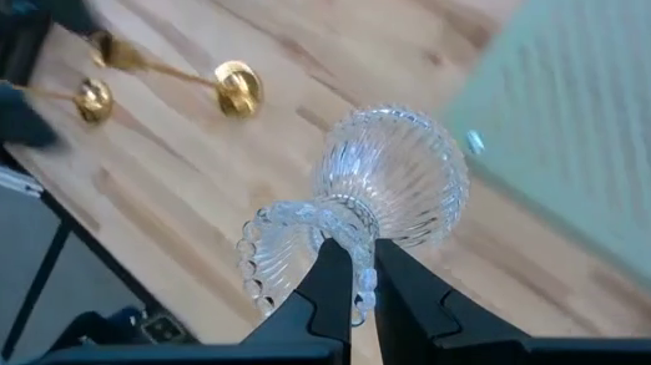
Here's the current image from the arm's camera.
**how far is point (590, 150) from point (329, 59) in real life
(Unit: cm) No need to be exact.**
29 cm

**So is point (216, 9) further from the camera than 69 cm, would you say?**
nope

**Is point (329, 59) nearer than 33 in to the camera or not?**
yep

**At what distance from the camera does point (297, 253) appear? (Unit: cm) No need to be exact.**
12 cm

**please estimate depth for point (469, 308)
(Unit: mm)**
68 mm

